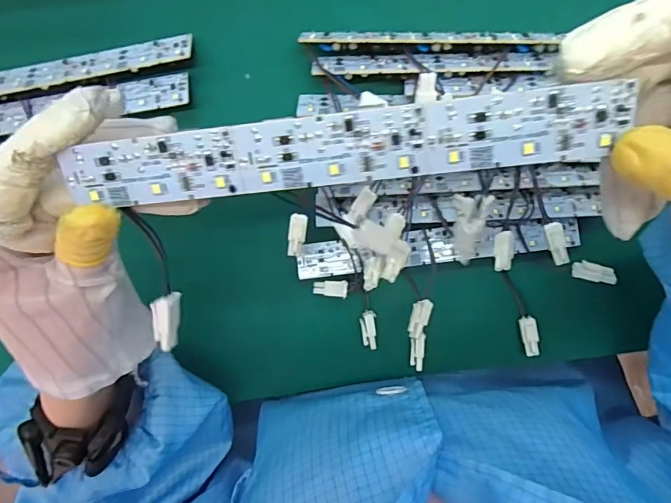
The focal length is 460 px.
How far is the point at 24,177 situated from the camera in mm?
159

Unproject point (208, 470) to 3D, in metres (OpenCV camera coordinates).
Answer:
(-0.090, 0.155, 0.330)

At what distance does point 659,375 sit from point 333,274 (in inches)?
8.64

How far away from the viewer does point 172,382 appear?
286 mm

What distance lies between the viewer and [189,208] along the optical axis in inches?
7.41

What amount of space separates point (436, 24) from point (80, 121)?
1.507ft

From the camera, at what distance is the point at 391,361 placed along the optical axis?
332 mm

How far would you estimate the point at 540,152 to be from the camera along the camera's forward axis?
15.1 cm

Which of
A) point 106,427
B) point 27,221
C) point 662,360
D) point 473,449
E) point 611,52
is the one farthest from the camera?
point 662,360

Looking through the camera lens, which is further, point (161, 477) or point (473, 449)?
point (161, 477)

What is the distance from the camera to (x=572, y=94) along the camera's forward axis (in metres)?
0.143

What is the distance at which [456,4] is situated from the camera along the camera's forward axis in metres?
0.501

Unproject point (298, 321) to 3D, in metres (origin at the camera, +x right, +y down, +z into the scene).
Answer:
(-0.026, 0.050, 0.331)

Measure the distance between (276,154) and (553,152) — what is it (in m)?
0.092

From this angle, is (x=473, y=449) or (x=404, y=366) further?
(x=404, y=366)

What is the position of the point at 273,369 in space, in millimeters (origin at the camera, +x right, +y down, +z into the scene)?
(-44, 84, 330)

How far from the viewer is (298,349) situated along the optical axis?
0.332 meters

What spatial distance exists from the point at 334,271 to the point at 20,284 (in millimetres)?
188

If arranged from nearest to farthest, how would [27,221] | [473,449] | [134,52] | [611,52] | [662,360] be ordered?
[611,52], [27,221], [473,449], [662,360], [134,52]

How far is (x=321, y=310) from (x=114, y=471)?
6.19 inches

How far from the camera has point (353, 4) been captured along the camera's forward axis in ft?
1.666

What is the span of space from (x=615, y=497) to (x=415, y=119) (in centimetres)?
18.7
